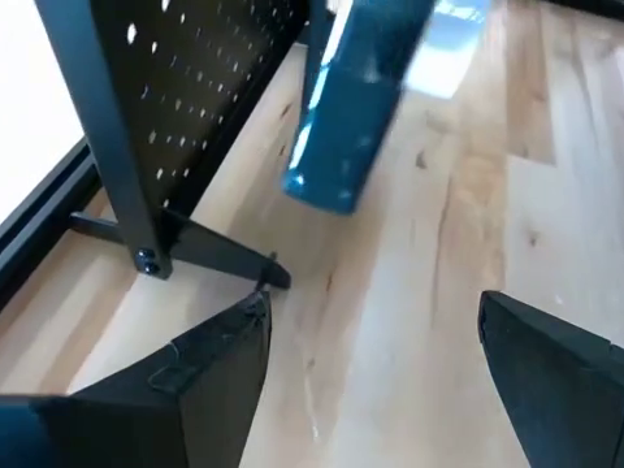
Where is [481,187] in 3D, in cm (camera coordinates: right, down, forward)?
(13.1, -3.6, 31.7)

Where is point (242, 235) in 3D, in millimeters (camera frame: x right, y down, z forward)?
(-44, 1, 272)

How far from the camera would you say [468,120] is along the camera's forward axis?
14.30 inches

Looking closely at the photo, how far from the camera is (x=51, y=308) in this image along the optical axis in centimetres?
23.4

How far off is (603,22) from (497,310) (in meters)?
0.600

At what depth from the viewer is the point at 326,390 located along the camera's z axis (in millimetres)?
220

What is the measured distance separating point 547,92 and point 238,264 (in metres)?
0.356

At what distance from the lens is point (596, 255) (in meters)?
0.288

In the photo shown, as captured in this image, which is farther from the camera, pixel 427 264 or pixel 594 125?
pixel 594 125

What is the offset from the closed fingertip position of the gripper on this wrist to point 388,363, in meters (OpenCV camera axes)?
(0.024, 0.052, 0.122)

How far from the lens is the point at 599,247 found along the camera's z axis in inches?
11.51

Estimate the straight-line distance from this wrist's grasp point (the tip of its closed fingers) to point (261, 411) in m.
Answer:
0.132

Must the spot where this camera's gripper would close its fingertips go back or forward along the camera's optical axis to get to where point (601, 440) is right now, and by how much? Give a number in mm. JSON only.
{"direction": "back", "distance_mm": 47}

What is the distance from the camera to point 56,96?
12.95 inches

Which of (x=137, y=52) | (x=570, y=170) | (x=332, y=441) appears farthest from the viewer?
(x=570, y=170)

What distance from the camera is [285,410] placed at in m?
0.213

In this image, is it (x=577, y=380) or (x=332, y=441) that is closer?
(x=577, y=380)

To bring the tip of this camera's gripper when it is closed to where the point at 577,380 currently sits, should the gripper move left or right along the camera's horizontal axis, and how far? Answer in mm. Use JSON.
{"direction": "right", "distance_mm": 26}

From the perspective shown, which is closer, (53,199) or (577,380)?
(577,380)

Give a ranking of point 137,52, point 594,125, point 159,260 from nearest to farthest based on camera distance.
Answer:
point 137,52 < point 159,260 < point 594,125

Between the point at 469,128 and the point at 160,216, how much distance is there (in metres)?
0.268

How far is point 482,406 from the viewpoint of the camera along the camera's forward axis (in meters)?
0.221

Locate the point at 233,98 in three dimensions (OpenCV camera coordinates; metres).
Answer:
(-0.054, -0.095, 0.299)

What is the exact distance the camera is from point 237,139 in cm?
31.9

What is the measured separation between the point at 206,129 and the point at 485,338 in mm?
217

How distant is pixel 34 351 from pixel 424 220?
24.1 cm

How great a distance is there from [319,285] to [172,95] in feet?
0.427
